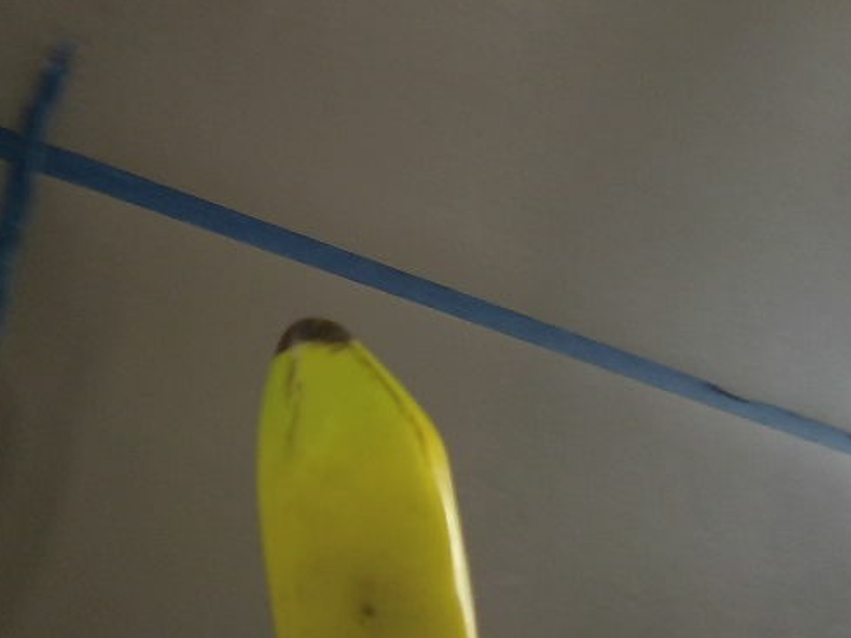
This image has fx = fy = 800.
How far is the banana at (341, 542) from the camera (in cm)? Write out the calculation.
True span ≈ 3.0 cm
Edges: (265, 553), (459, 525)
Span in the image = √((459 - 265)² + (553 - 525)²) = 196 px
Distance from the camera = focal length · true span / span in the image = 800 · 3.0 / 196 = 12.2 cm
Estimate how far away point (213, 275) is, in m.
0.286
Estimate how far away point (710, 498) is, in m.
0.367
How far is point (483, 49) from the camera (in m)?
0.335
